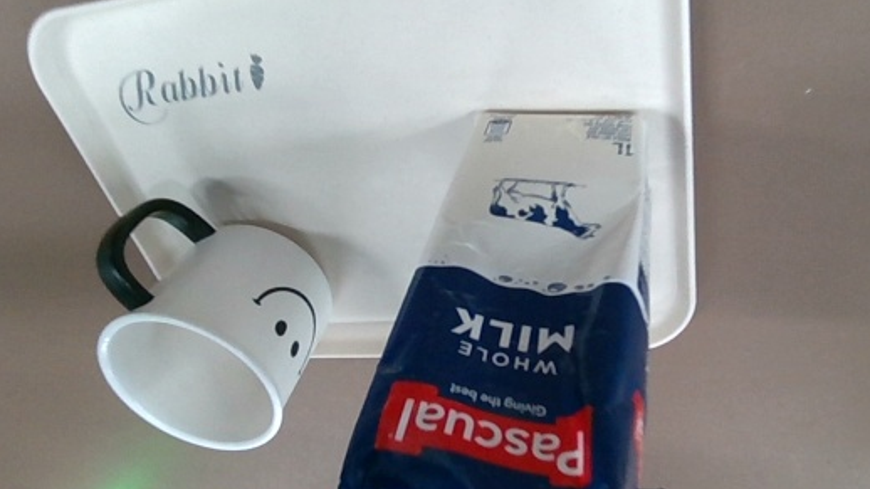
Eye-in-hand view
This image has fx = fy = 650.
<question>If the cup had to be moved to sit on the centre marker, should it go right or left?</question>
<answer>right</answer>
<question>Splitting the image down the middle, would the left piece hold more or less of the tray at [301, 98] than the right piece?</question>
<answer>more</answer>
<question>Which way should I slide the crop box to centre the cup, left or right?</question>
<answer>left</answer>
